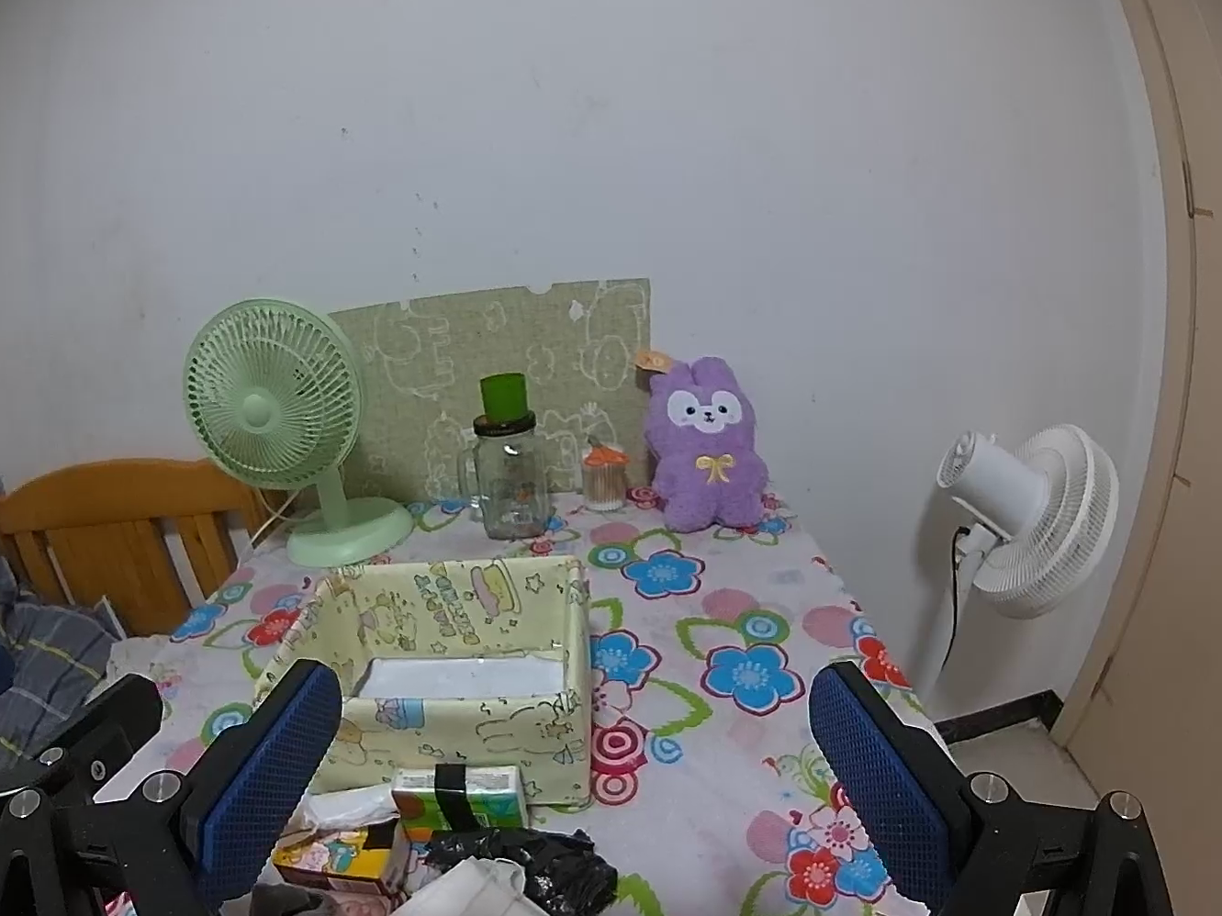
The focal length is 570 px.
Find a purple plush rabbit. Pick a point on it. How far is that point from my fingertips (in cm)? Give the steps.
Where the fingertips would meet: pixel (580, 660), depth ≈ 12.9 cm
Purple plush rabbit: pixel (704, 450), depth ≈ 63.8 cm
Ahead = object depth - fingertip depth = 63.8 - 12.9 = 50.9 cm
Right of the fingertips ≈ 14.7 cm
Down from the fingertips ≈ -9.9 cm
Total distance = sqrt(ahead^2 + right^2 + down^2) = sqrt(50.9^2 + 14.7^2 + (-9.9)^2) = 53.9 cm
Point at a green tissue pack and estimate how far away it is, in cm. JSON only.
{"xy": [461, 798], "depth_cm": 27.5}
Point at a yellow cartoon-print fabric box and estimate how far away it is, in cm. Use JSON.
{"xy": [488, 716], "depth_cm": 27.9}
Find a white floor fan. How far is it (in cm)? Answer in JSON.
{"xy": [1030, 519], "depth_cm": 58.3}
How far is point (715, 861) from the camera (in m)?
0.269
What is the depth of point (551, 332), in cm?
71.4
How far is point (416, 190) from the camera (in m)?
0.634
